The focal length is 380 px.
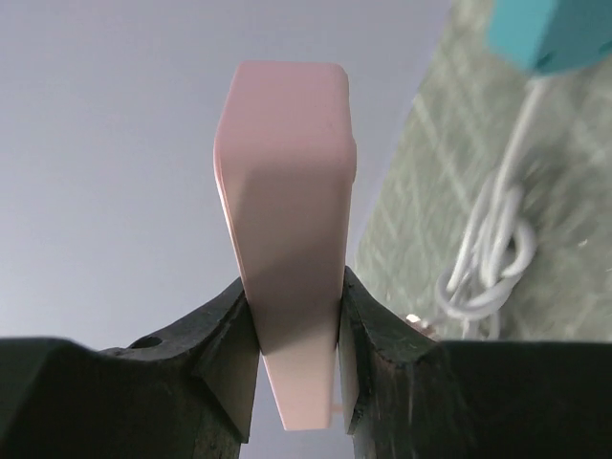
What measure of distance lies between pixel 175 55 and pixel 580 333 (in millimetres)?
307

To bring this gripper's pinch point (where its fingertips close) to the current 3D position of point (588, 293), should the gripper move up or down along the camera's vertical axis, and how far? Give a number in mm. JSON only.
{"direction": "down", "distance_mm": 20}

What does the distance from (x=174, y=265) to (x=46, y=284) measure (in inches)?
5.93

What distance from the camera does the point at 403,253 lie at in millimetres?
434

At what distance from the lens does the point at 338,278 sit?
10.8cm

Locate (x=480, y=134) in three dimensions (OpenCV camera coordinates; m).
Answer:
(0.117, -0.065, 0.260)

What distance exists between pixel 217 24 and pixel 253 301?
0.182 m

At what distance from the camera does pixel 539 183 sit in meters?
0.227

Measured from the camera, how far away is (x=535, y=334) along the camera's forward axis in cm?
27.1

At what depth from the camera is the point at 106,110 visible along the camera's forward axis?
0.259m

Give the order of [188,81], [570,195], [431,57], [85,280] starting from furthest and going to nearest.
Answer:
1. [85,280]
2. [431,57]
3. [188,81]
4. [570,195]

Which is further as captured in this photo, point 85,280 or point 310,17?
point 85,280

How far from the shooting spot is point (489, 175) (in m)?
0.261

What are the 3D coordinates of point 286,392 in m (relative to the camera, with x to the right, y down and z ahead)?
(-0.011, 0.068, 0.154)

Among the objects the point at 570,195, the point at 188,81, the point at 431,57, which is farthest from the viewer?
the point at 431,57

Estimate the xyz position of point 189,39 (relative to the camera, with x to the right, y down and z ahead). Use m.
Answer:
(-0.075, -0.114, 0.226)

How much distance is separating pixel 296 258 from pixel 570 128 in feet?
0.596

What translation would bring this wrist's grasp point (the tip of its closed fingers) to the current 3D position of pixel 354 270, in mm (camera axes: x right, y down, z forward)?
(73, 52, 474)

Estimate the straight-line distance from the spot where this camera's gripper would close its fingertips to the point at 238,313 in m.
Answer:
0.049

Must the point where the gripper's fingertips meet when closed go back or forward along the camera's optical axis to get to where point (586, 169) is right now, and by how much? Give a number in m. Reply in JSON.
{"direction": "forward", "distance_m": 0.047}

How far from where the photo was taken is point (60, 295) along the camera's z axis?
467 millimetres

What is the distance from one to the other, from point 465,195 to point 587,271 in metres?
0.104

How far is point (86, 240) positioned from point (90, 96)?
0.189 metres

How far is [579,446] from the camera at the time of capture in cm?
2.8

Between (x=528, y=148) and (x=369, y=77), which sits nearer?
(x=528, y=148)

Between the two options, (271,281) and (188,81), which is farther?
(188,81)

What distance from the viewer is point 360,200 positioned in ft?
1.498
